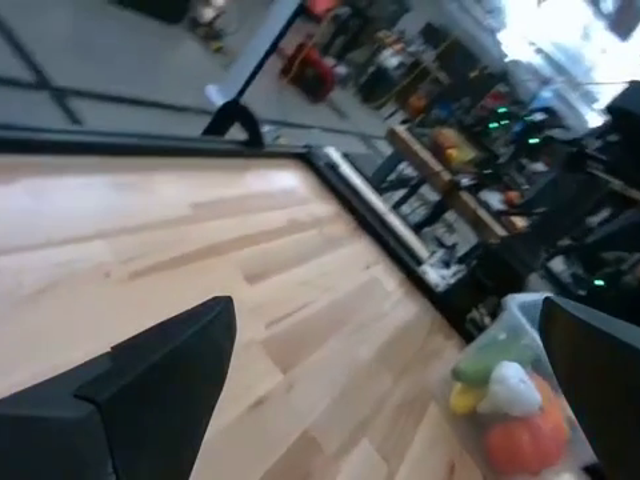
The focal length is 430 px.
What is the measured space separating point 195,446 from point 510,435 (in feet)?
1.514

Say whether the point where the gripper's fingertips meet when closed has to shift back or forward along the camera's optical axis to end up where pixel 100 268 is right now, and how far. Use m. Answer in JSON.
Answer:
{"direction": "forward", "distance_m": 0.234}

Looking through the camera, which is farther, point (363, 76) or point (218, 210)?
point (363, 76)

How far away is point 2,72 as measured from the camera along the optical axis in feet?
5.891

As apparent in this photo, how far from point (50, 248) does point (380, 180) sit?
163.9cm

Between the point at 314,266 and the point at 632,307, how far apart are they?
153.9 centimetres

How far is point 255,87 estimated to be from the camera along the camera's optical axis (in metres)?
3.696

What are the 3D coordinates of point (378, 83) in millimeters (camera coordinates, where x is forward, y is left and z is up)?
(5063, -689, 1846)

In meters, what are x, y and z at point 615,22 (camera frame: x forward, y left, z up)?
(4.006, -2.899, 2.145)

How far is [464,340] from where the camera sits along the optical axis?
67.6cm

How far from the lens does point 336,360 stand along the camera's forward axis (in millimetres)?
444

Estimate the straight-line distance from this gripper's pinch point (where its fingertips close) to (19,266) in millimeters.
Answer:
294

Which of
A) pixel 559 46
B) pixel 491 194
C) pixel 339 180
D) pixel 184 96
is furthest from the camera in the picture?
pixel 559 46

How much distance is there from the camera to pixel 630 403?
7.3 centimetres

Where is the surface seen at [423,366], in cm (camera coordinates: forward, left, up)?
(54.6, -13.3, -16.2)

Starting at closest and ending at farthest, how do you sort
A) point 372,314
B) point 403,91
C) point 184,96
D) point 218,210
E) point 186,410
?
point 186,410, point 218,210, point 372,314, point 184,96, point 403,91

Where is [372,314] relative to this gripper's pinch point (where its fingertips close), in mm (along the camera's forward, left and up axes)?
(447, -50, -76)

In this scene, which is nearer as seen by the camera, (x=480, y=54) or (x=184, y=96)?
(x=184, y=96)

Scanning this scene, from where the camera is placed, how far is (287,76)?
442.3cm

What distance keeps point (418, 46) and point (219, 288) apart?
5.108m

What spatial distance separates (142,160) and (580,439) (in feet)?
1.753

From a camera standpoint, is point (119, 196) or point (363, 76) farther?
point (363, 76)

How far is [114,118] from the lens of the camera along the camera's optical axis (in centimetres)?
207.0

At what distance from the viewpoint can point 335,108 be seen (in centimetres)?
494.4

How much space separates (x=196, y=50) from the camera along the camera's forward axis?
341.9 cm

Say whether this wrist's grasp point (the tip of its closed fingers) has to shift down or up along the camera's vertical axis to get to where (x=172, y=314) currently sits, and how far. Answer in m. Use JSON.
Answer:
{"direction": "down", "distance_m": 0.040}

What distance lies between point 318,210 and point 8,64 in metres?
1.862
